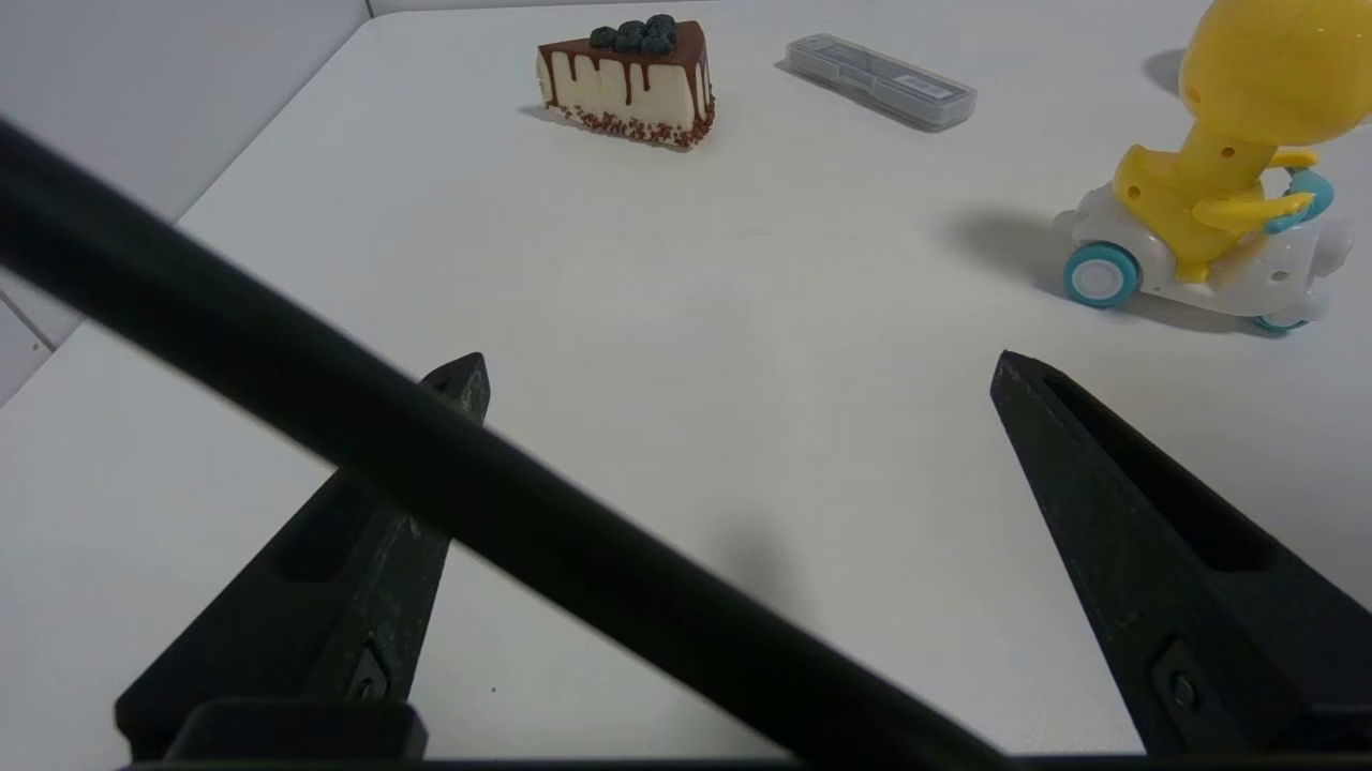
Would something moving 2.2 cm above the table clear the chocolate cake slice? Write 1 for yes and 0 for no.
0
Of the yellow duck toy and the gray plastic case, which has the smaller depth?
yellow duck toy
